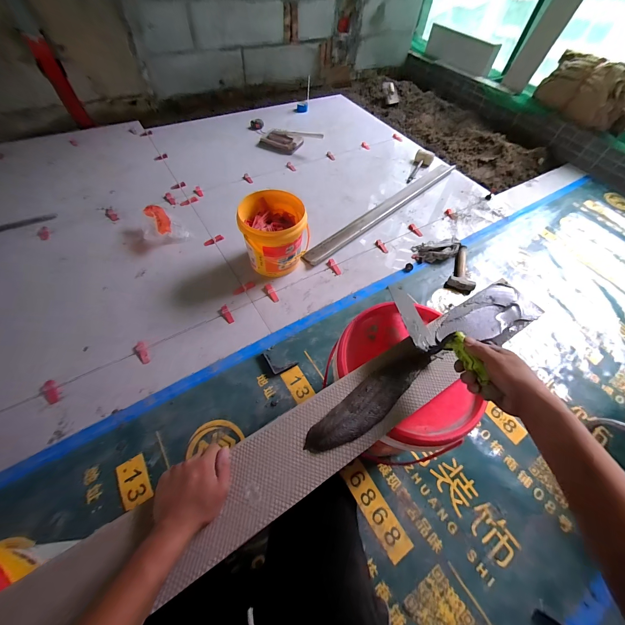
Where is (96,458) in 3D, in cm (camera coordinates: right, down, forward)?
(-56.0, 37.7, 72.3)

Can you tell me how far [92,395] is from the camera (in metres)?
0.802

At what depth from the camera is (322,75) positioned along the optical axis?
2.204m

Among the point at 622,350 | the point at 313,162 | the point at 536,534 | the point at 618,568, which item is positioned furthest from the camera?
the point at 313,162

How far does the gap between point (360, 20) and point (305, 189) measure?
5.184ft

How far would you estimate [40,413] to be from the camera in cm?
76.9

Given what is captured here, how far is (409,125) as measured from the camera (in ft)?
6.516

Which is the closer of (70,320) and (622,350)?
(70,320)

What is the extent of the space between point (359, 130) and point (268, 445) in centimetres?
207.2

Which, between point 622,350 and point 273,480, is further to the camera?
point 622,350

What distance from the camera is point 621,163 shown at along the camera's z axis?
164.7 centimetres

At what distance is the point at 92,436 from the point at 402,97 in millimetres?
2777

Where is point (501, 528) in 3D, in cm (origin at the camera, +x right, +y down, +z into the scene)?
(48.7, 55.8, 72.2)

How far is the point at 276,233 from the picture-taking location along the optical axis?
0.966 metres

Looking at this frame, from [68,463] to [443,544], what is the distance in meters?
0.968

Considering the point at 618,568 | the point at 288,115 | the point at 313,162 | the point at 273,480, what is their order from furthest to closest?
the point at 288,115 > the point at 313,162 > the point at 273,480 > the point at 618,568

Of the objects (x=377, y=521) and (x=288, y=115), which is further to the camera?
(x=288, y=115)

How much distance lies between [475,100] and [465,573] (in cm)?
283.1

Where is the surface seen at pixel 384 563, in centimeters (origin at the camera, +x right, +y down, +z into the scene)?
(16.9, 59.3, 66.0)

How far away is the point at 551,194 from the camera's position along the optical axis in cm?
162.6

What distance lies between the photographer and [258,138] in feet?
5.631

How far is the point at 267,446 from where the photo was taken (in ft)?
1.535

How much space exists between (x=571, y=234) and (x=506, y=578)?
155.5cm
